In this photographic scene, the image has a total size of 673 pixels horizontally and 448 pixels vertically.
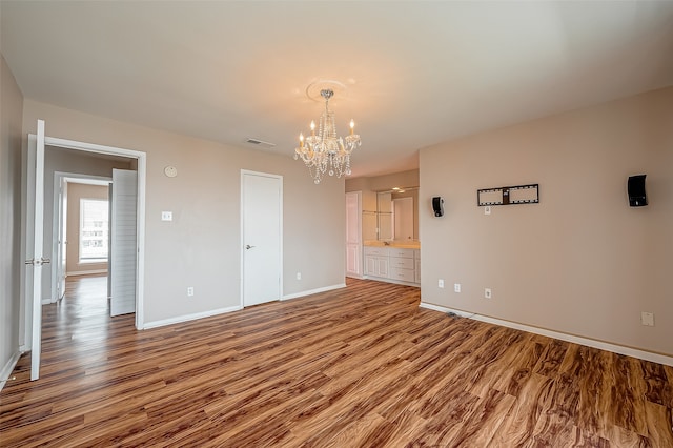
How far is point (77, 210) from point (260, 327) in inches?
287

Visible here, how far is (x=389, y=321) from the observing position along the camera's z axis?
150 inches

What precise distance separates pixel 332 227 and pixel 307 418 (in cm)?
405

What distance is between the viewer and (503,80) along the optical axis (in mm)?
2467

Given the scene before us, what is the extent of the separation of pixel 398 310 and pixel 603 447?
2737 mm

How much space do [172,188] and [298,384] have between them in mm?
2994

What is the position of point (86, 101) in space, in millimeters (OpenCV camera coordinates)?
(-2533, -1242, 2855)

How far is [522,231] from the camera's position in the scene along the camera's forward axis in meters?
3.47

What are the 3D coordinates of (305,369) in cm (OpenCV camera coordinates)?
(-28, 130, 251)

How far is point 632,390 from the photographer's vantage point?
2.16 meters

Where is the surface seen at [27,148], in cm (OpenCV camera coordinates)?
(-308, -75, 281)

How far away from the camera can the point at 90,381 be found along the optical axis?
233 cm

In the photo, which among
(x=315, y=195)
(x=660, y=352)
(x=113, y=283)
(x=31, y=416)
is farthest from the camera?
(x=315, y=195)

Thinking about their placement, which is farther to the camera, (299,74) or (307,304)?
(307,304)

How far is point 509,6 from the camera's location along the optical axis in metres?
1.66

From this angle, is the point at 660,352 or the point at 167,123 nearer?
the point at 660,352

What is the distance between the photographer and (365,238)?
23.3 feet

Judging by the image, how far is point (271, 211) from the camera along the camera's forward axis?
4.82 m

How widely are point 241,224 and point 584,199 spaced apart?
14.5 feet

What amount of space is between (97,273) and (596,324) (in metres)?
10.3

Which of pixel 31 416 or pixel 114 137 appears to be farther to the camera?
pixel 114 137

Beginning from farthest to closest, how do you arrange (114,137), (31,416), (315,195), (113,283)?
(315,195)
(113,283)
(114,137)
(31,416)

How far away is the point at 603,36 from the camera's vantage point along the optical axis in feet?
6.23
